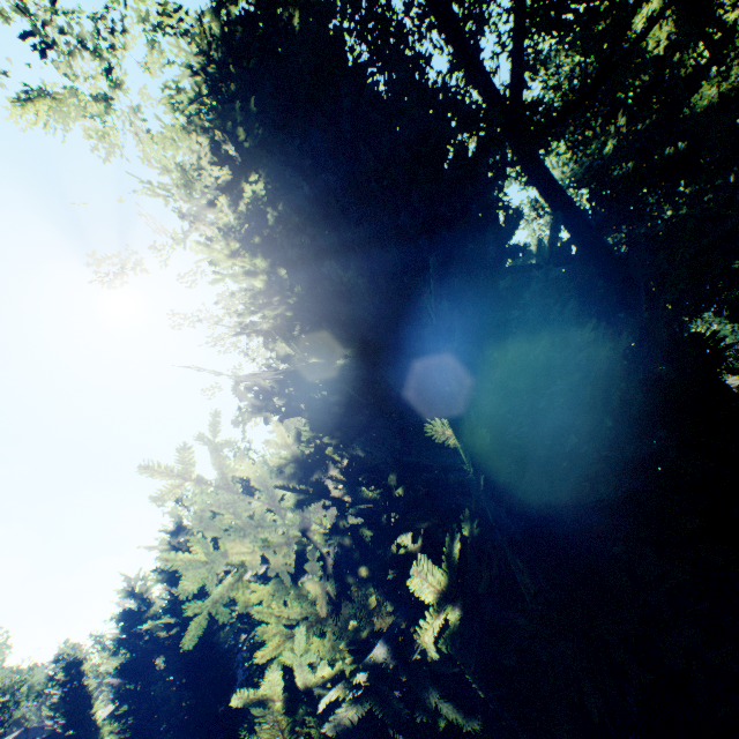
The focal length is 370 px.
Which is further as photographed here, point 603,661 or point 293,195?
point 293,195

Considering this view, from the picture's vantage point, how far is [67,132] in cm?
817

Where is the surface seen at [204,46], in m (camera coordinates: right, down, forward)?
(-2.83, -5.55, 6.35)

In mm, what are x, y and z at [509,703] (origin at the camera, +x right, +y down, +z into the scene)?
(1605, 3824, 4227)

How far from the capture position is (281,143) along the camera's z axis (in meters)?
6.97

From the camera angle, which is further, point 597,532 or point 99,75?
point 99,75

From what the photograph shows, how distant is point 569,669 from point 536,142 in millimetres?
7132

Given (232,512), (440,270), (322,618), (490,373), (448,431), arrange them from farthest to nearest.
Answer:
(490,373) > (440,270) > (322,618) > (232,512) > (448,431)

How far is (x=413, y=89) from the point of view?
21.6 feet

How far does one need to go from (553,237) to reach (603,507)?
3.74 metres

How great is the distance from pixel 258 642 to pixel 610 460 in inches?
753

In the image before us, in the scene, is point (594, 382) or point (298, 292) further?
point (298, 292)

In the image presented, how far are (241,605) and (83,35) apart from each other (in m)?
9.05

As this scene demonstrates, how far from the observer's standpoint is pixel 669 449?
321 centimetres

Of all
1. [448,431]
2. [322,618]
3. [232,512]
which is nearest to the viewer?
[448,431]

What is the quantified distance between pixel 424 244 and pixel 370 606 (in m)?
6.03

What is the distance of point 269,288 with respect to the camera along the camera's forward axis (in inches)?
239

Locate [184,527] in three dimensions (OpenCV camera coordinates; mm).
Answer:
(-11027, 9378, 21984)

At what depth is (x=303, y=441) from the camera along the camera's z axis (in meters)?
18.6

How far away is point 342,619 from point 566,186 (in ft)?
89.9

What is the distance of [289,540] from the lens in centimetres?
509

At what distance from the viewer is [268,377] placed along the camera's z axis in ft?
22.0

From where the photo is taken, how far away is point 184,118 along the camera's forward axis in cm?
862
